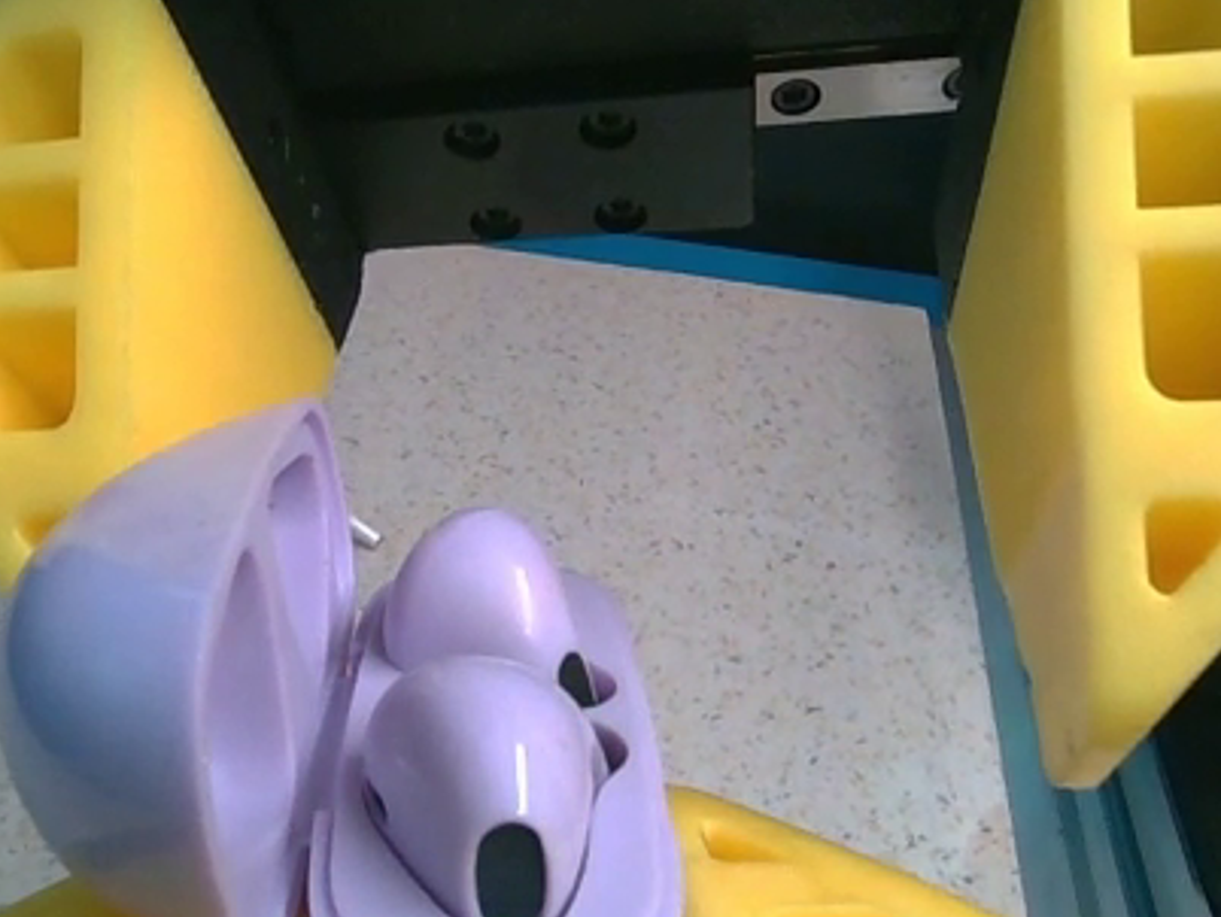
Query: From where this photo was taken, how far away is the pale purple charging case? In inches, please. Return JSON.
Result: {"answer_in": 2}
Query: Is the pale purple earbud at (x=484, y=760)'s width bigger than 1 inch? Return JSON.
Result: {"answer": false}
